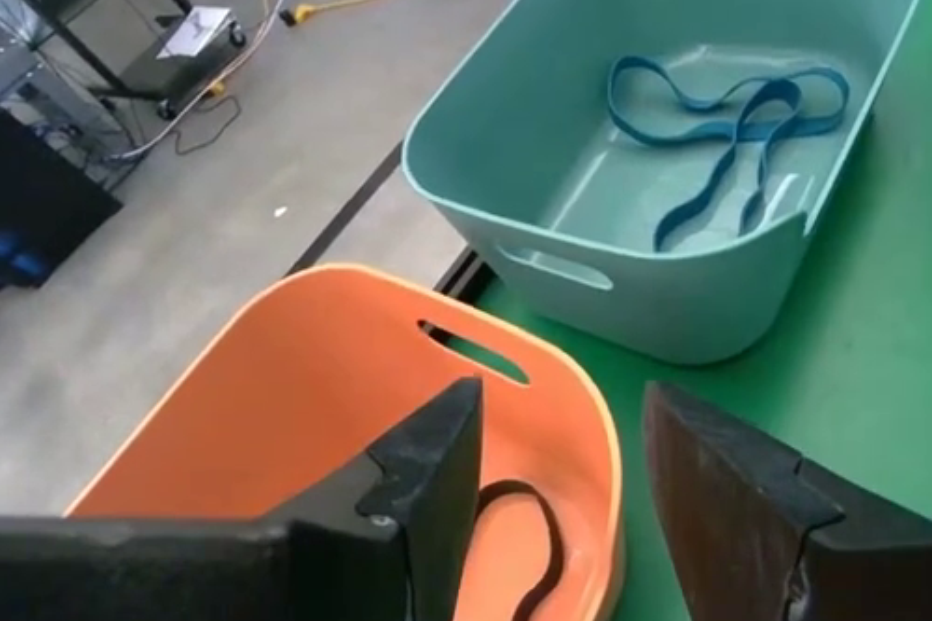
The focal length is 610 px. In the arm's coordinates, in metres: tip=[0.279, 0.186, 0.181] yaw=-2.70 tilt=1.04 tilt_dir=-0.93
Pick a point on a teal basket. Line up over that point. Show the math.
Teal basket: pixel (550, 189)
Going straight down, the gripper lands at: (682, 609)
Gap right in the image ~ -0.038 m
Gap up in the image ~ 0.246 m
Image right, in the arm's axes = (cos(yaw), sin(yaw)) = (cos(-2.70), sin(-2.70)) = (-0.904, -0.427)
Image up, in the arm's axes = (-sin(yaw), cos(yaw)) = (0.427, -0.904)
Move = gap right * image right + gap up * image up = -0.038 * (-0.904, -0.427) + 0.246 * (0.427, -0.904) = (0.139, -0.206) m
Target = tip + move = (0.279, 0.186) + (0.139, -0.206) = (0.418, -0.020) m
Length of the move = sqrt(0.139**2 + (-0.206)**2) = 0.249 m
Lined up already (within 0.02 m)? 0.249 >= 0.02, so no
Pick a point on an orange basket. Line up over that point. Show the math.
Orange basket: pixel (323, 364)
Going straight down, the gripper lands at: (682, 609)
Gap right in the image ~ -0.144 m
Gap up in the image ~ 0.105 m
Image right, in the arm's axes = (cos(yaw), sin(yaw)) = (cos(-2.70), sin(-2.70)) = (-0.904, -0.427)
Image up, in the arm's axes = (-sin(yaw), cos(yaw)) = (0.427, -0.904)
Move = gap right * image right + gap up * image up = -0.144 * (-0.904, -0.427) + 0.105 * (0.427, -0.904) = (0.175, -0.033) m
Target = tip + move = (0.279, 0.186) + (0.175, -0.033) = (0.454, 0.153) m
Length of the move = sqrt(0.175**2 + (-0.033)**2) = 0.178 m
Lined up already (within 0.02 m)? 0.178 >= 0.02, so no
